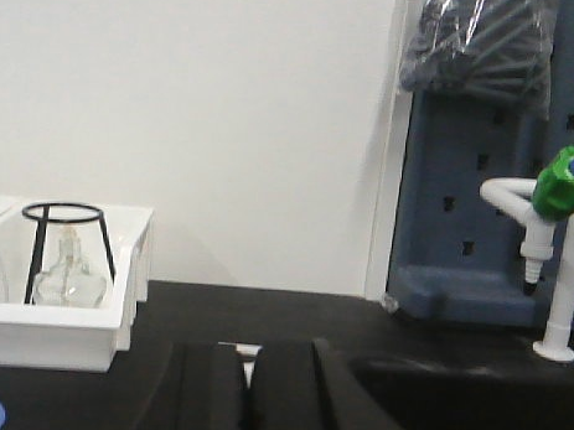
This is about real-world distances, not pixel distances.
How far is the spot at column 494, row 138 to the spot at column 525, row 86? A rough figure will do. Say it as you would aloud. nine centimetres
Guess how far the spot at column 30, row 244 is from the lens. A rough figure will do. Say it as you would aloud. seventy-one centimetres
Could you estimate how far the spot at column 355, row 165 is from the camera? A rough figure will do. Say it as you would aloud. eighty-two centimetres
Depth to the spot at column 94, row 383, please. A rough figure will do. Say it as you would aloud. fifty-five centimetres
